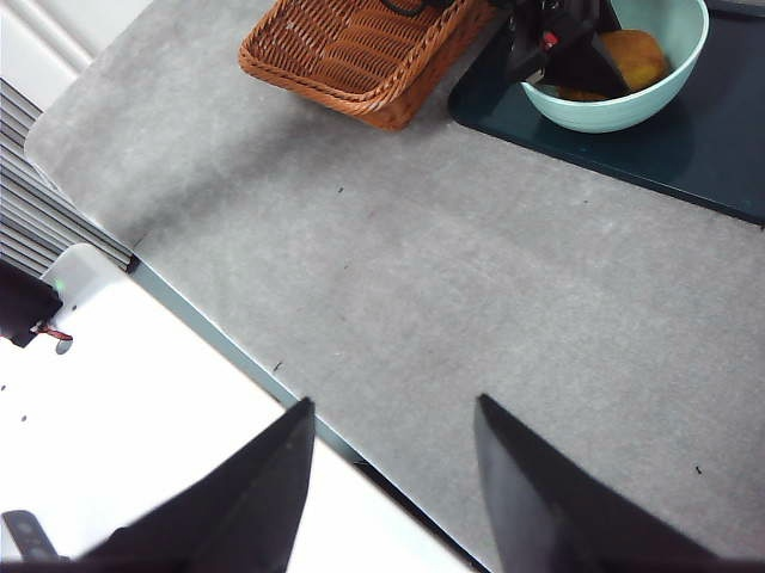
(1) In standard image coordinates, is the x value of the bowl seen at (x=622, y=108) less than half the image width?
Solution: no
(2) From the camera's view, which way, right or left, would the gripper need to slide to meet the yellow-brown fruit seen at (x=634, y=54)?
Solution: right
